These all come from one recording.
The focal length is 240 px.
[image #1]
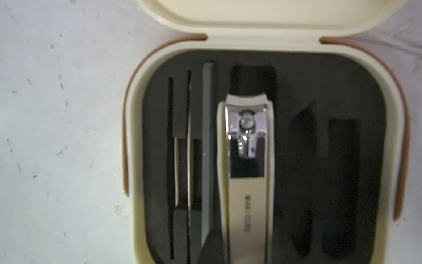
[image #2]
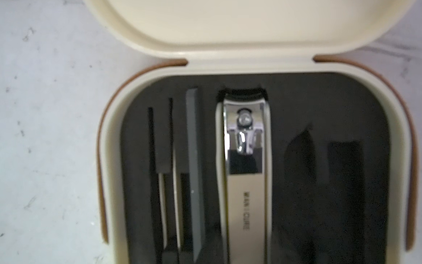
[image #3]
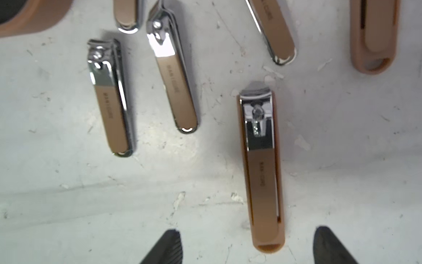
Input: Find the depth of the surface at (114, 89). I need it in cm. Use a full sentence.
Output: From the viewpoint of this photo, the surface at (114, 89) is 12.1 cm away.
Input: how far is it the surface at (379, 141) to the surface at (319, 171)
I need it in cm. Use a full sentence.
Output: The distance from the surface at (379, 141) to the surface at (319, 171) is 3.5 cm.
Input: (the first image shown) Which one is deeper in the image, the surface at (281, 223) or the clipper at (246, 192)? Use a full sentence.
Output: Comparing the clipper at (246, 192) with the surface at (281, 223), the object at greater depth is the surface at (281, 223).
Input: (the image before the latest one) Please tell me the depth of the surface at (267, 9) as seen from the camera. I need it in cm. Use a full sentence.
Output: The depth at the surface at (267, 9) is 7.3 cm.
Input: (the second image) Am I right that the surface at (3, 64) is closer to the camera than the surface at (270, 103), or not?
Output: No.
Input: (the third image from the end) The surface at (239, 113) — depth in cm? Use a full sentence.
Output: The surface at (239, 113) is at a depth of 8.1 cm.
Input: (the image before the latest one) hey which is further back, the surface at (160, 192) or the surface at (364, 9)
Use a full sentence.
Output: Measured from the camera, the farther of the surface at (160, 192) and the surface at (364, 9) is the surface at (160, 192).
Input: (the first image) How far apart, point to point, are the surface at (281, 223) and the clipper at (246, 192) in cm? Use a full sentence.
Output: The distance of the surface at (281, 223) from the clipper at (246, 192) is about 3.4 cm.
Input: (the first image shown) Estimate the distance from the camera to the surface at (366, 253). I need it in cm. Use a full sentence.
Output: The surface at (366, 253) sits 10.0 cm from the camera.
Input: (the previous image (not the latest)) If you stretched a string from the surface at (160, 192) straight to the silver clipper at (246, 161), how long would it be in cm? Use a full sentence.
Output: The real-world distance between the surface at (160, 192) and the silver clipper at (246, 161) is approximately 3.6 cm.
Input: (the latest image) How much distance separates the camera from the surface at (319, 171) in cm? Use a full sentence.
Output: The photo places the surface at (319, 171) at a depth of 13.0 cm.
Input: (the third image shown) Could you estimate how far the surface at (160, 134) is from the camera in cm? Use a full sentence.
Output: In camera coordinates, the surface at (160, 134) has a depth of 13.6 cm.
